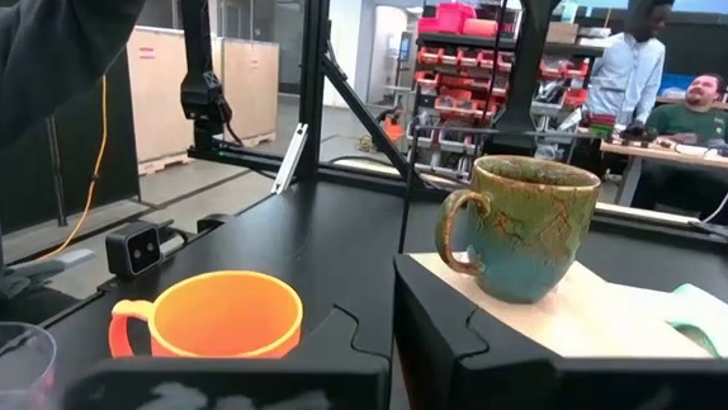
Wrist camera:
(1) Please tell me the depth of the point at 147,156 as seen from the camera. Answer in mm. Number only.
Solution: 2931
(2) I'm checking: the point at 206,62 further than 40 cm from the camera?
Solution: yes
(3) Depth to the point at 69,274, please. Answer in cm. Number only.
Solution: 92.1
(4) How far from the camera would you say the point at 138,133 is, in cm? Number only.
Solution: 282.2
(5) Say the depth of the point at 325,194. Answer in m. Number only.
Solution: 0.728
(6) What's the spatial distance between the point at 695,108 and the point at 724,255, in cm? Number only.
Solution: 224.8
